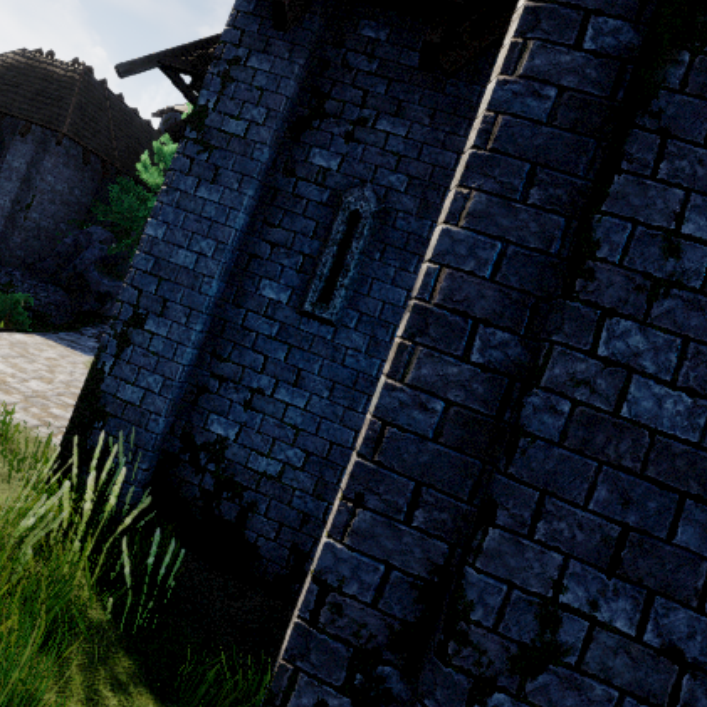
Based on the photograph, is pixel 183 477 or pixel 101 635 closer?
pixel 101 635

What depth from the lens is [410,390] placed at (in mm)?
2401

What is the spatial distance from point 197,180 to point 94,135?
18.7m

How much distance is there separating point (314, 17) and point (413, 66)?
1162mm

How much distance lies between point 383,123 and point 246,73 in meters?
1.56

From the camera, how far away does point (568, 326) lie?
2.13 metres

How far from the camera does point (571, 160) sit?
2.33 meters

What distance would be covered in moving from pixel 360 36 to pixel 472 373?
15.5 feet

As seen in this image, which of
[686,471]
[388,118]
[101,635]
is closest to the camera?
[686,471]

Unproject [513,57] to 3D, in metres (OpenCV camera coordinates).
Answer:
(0.74, -1.38, 2.39)

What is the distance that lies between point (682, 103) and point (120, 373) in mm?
5224

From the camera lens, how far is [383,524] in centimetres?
241

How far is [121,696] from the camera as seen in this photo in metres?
3.52

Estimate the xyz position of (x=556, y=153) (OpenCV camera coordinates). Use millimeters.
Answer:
(904, -898, 2338)

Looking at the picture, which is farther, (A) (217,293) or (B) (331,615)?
(A) (217,293)

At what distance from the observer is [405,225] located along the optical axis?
5424 millimetres

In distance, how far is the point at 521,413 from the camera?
2182mm

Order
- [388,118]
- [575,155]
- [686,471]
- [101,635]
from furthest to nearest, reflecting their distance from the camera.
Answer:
[388,118], [101,635], [575,155], [686,471]

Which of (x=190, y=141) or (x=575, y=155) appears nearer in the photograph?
(x=575, y=155)

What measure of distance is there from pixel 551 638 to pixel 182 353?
4304mm

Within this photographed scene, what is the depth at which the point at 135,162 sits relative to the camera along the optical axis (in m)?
23.6

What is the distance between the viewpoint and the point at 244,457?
18.3 feet

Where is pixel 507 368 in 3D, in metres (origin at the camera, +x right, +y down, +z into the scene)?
(0.67, 0.05, 2.35)
